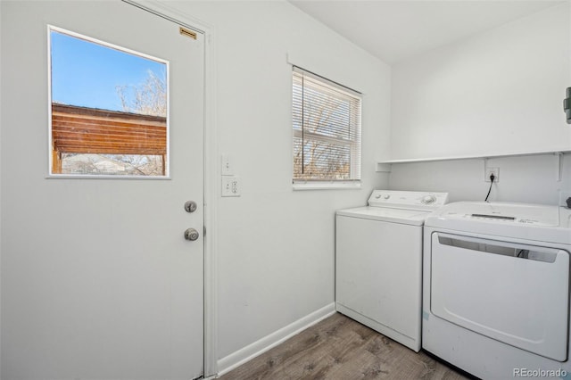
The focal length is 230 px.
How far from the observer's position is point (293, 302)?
1.83 metres

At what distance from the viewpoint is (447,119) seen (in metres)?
2.31

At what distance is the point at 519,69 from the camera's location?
192cm

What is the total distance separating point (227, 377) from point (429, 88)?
3.06 m

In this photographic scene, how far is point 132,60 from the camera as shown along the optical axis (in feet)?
3.75

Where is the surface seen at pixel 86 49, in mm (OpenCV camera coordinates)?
(-881, -621, 1023)

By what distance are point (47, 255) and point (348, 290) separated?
1995 millimetres

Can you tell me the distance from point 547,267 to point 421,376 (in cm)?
96

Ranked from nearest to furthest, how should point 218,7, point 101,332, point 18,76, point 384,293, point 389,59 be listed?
point 18,76
point 101,332
point 218,7
point 384,293
point 389,59

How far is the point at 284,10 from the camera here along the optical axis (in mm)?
1708

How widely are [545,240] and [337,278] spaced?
4.58ft

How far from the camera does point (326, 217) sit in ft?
6.82

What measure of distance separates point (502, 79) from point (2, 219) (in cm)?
334

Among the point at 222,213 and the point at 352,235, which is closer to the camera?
the point at 222,213

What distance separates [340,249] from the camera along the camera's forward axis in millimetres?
2102

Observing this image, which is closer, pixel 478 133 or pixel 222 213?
pixel 222 213

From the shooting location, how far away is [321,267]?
6.72ft

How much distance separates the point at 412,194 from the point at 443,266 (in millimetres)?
881

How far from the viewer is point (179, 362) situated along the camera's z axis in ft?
4.28

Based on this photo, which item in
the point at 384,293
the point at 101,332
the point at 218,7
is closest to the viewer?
the point at 101,332

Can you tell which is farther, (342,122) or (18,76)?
(342,122)

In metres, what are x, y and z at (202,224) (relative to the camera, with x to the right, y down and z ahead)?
(-0.49, 0.20, 1.37)

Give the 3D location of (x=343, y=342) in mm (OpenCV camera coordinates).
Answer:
(444, 1157, 1761)
